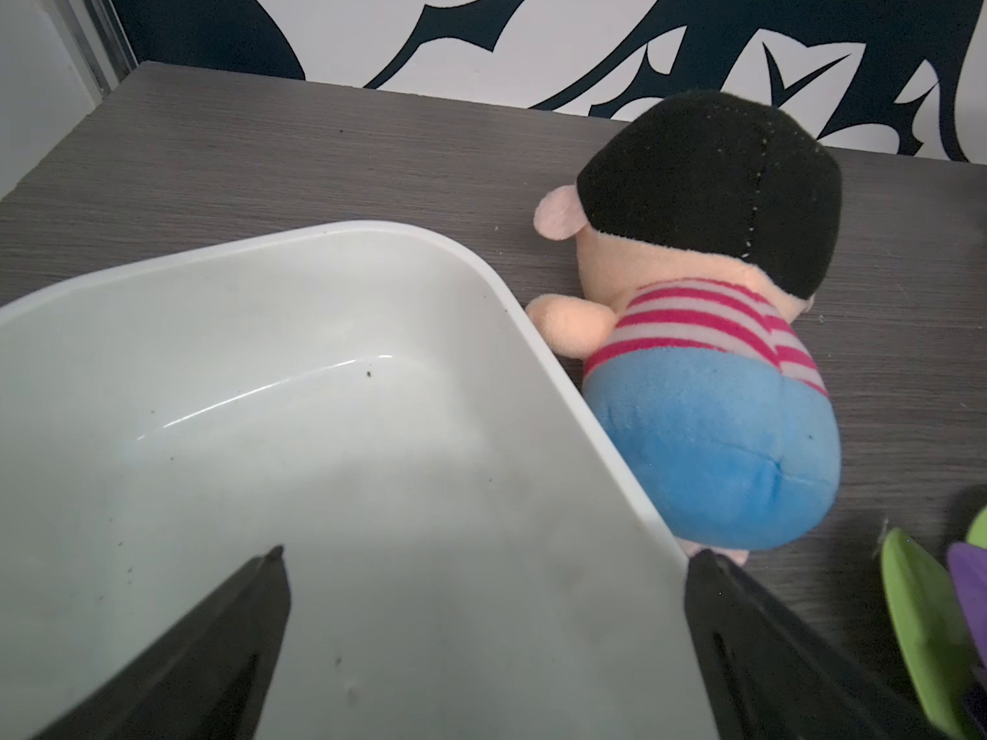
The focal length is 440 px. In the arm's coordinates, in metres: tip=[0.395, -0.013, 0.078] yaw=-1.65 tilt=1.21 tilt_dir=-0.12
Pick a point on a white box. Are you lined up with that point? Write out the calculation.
White box: pixel (316, 232)
Where the gripper would land if lowered vertically: (456, 636)
Offset right in the picture ≈ -0.058 m
Offset up in the picture ≈ 0.099 m
Picture right, in the arm's axes = (cos(yaw), sin(yaw)) = (cos(-1.65), sin(-1.65)) = (-0.079, -0.997)
Picture up, in the arm's axes = (-sin(yaw), cos(yaw)) = (0.997, -0.079)
Move = offset right · picture right + offset up · picture up = -0.058 · (-0.079, -0.997) + 0.099 · (0.997, -0.079) = (0.103, 0.050) m
Goal = tip + move = (0.395, -0.013) + (0.103, 0.050) = (0.498, 0.037) m
Distance to move = √(0.103² + 0.050²) = 0.114 m
Lined up (within 0.02 m)? 0.114 ≥ 0.02, so no
